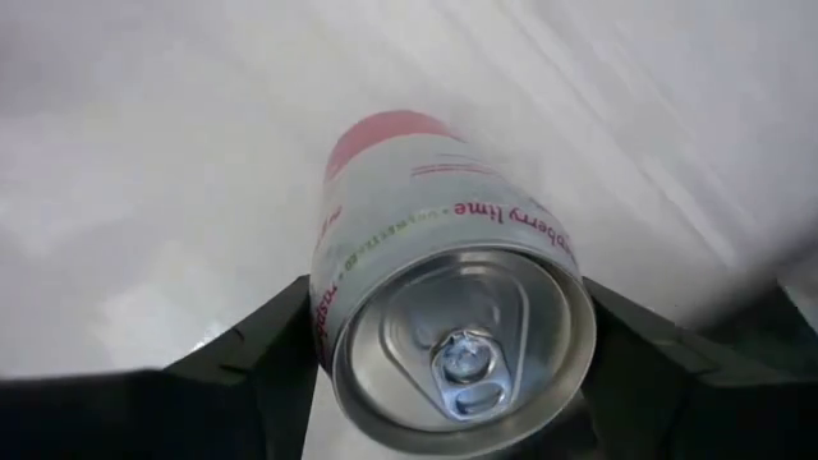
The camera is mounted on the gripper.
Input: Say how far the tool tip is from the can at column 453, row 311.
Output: It's 25 mm.
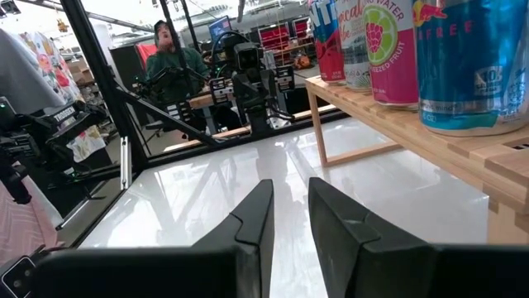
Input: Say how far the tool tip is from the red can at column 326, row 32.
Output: It's 283 mm.
